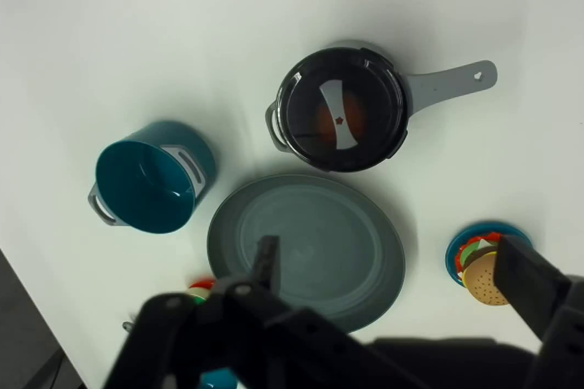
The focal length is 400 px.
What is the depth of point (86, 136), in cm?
51.3
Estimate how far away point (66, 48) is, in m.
0.460
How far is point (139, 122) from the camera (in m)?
0.489
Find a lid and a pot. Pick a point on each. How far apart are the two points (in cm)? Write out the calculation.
Lid: pixel (305, 103), depth ≈ 34.5 cm
Pot: pixel (449, 86), depth ≈ 33.6 cm
Offset across the image ≈ 12.1 cm
Depth offset = 34.5 - 33.6 = 0.9 cm
Distance = sqrt(offset across the image^2 + depth offset^2) = sqrt(12.1^2 + 0.9^2) = 12.1 cm
